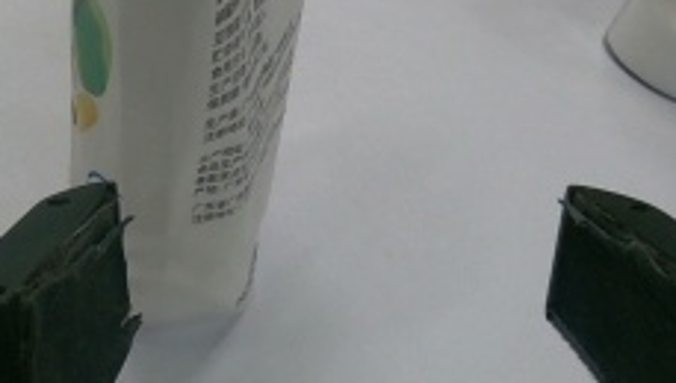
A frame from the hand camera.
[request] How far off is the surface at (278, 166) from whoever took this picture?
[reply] Roughly 8.6 inches.
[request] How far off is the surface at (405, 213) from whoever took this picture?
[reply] Roughly 8.7 inches.
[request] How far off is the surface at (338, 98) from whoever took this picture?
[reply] Roughly 10.2 inches.
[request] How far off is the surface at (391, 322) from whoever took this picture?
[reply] Roughly 7.3 inches.
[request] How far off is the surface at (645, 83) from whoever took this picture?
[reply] Roughly 13.8 inches.
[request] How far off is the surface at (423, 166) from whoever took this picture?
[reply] Roughly 9.6 inches.
